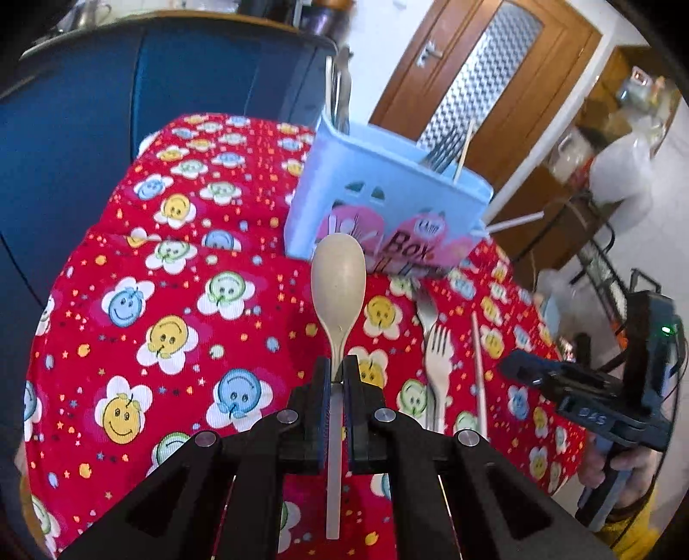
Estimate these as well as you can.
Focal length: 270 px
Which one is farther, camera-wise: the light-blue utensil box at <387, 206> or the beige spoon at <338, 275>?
The light-blue utensil box.

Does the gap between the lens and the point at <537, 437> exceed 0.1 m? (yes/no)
Yes.

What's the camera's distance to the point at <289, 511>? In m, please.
0.108 m.

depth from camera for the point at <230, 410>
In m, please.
0.131 m.

